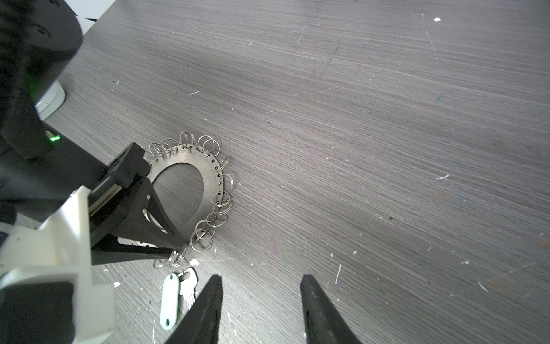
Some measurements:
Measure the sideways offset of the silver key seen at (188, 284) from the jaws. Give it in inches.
Left by 3.1 inches.
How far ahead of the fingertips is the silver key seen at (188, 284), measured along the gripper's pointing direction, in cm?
7.6 centimeters.
